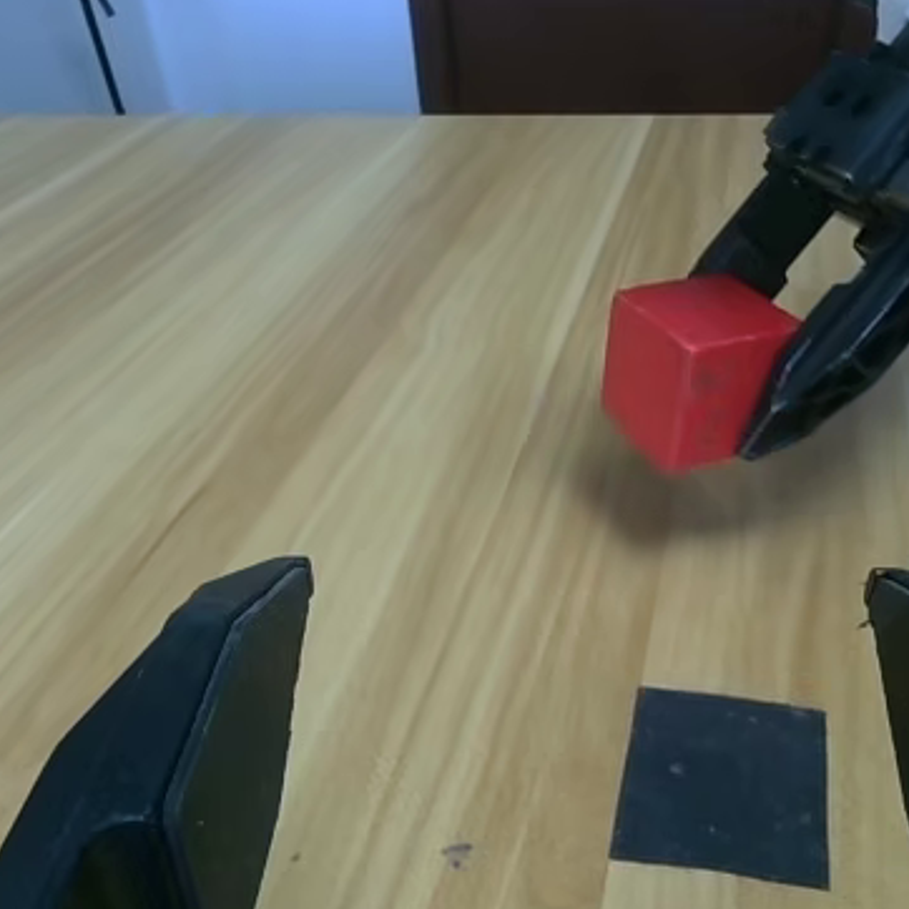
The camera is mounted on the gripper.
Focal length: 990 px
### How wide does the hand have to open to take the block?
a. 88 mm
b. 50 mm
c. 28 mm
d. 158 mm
b

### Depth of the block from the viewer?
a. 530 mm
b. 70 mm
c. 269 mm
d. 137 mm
c

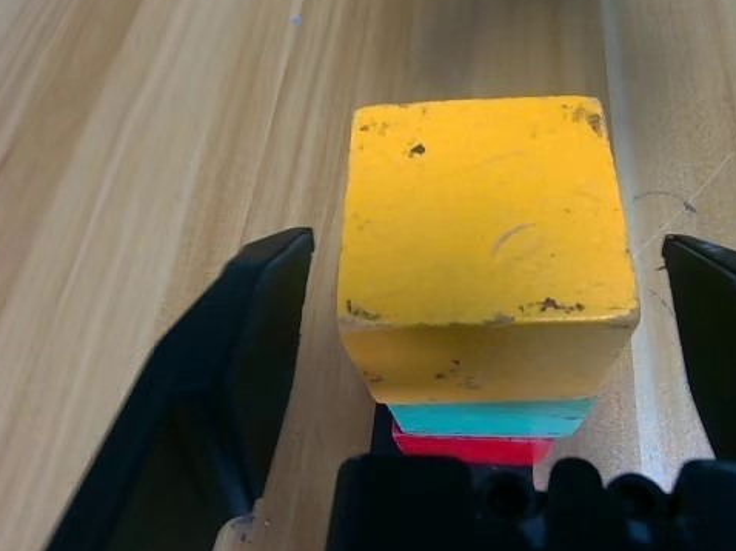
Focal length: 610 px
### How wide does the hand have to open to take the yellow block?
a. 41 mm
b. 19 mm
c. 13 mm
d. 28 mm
a

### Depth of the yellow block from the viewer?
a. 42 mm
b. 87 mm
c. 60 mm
b

